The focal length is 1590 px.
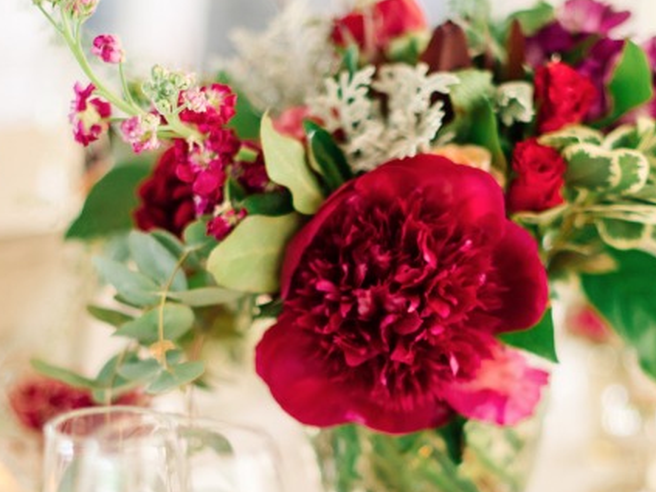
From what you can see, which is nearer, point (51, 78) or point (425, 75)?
point (425, 75)

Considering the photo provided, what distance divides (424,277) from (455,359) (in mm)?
49

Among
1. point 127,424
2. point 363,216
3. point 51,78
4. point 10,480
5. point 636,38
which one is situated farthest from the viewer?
point 51,78

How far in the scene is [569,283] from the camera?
3.32 ft

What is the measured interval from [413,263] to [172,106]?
6.0 inches

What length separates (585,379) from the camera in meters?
1.52

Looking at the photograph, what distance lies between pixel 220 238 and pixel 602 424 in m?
0.61

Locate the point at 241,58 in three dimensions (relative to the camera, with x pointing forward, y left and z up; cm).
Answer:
(104, 6, 12)

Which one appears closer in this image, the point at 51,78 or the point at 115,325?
the point at 115,325

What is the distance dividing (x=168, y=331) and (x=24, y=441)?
27cm

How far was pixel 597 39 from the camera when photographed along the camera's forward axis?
0.97 metres

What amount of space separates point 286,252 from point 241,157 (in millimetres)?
65

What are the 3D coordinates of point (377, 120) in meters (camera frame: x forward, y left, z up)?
(0.92, -0.03, 0.07)

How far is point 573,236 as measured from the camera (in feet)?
3.15

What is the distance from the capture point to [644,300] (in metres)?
0.97

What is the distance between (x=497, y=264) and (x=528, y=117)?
0.11 metres

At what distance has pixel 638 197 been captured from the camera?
3.08 feet

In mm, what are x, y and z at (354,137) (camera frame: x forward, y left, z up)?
(913, -15, 62)

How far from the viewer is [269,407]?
1.47 m

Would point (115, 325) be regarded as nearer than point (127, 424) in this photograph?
No

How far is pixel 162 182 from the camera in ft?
3.12

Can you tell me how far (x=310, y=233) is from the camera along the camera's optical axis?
842 mm

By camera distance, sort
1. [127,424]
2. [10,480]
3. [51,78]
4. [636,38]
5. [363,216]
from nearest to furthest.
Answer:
[127,424]
[363,216]
[636,38]
[10,480]
[51,78]
